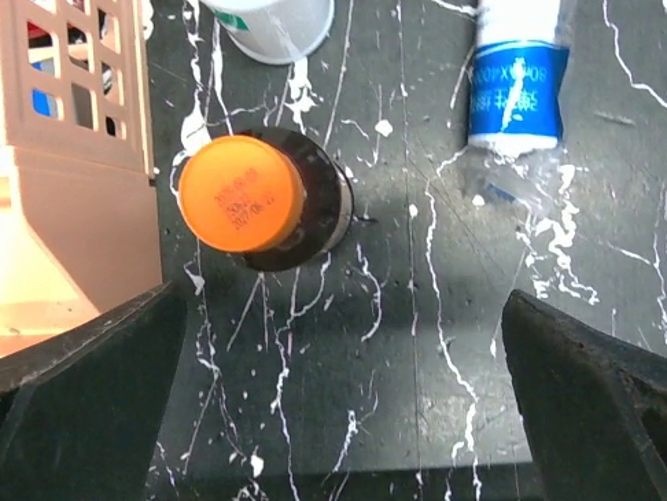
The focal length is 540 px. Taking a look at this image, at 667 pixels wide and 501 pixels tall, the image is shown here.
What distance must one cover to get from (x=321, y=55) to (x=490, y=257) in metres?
0.11

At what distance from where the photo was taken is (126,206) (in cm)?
20.9

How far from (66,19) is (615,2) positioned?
20.5cm

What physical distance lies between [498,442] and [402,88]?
15.2cm

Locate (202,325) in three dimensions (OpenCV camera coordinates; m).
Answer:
(-0.056, 0.032, 0.234)

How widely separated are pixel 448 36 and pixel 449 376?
140 millimetres

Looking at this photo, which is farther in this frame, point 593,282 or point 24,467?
point 593,282

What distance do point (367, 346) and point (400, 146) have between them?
0.08 meters

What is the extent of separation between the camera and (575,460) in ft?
0.34

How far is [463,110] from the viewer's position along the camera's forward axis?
0.22 m

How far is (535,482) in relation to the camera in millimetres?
222

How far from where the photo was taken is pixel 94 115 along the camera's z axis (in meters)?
0.19

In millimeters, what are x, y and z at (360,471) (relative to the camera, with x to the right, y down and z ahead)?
(11, 94, 230)

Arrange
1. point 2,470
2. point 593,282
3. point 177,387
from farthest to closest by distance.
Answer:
point 177,387
point 593,282
point 2,470

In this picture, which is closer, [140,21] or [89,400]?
[89,400]

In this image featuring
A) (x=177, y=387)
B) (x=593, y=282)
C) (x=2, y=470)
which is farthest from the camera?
(x=177, y=387)

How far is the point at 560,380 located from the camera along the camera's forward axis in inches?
4.28

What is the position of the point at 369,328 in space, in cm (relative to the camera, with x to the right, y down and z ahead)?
(1.5, 3.3, 22.6)

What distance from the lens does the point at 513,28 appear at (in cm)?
18.7

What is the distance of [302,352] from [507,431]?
91mm

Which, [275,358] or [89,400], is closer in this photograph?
[89,400]

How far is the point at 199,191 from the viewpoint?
130 millimetres

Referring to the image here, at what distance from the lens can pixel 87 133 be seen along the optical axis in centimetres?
18.6
